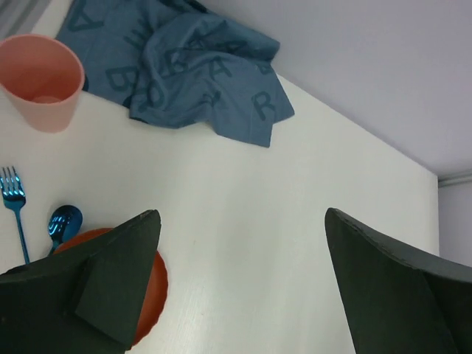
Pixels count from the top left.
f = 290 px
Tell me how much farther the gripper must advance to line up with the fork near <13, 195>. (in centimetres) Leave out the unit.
14.5
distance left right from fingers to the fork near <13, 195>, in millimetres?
309 to the left
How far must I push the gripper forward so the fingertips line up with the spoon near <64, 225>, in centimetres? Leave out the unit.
11.9
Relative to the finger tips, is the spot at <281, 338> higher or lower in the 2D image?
lower
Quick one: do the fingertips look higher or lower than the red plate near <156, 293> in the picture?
higher
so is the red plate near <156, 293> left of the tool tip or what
yes
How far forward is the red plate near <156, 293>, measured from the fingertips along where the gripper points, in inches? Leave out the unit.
2.6
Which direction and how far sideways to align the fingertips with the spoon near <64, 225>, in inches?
9.6 to the left
